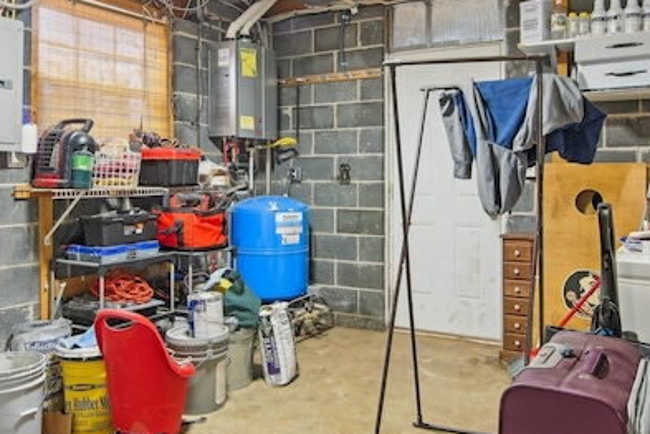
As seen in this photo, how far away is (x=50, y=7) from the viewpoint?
359 centimetres

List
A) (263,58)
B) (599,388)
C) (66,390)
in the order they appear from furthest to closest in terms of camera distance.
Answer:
(263,58) → (66,390) → (599,388)

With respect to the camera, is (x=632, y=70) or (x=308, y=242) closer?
(x=632, y=70)

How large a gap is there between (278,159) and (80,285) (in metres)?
2.04

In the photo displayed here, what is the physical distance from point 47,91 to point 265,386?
87.8 inches

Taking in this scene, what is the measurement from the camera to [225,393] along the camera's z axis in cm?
340

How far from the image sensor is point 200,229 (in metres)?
3.93

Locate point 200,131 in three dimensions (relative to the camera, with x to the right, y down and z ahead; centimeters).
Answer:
(-99, -69, 467)

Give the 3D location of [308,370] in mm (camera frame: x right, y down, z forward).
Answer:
(-102, 988, 3911)

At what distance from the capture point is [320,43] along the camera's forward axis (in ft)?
16.1

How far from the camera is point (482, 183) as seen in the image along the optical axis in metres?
2.49

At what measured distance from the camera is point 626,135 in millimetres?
3666

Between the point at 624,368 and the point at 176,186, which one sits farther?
the point at 176,186

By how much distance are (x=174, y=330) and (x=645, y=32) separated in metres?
3.13

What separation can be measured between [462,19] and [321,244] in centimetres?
220

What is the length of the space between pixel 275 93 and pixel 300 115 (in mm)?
289

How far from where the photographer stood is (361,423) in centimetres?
311

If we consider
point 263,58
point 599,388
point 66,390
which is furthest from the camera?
point 263,58

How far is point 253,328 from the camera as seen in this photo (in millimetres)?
3701

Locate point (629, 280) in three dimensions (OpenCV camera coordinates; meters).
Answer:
(1.07, 0.22, 2.01)

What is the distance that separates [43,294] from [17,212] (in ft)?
1.65

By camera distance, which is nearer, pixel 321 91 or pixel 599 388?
pixel 599 388

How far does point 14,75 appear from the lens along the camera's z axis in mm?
3116
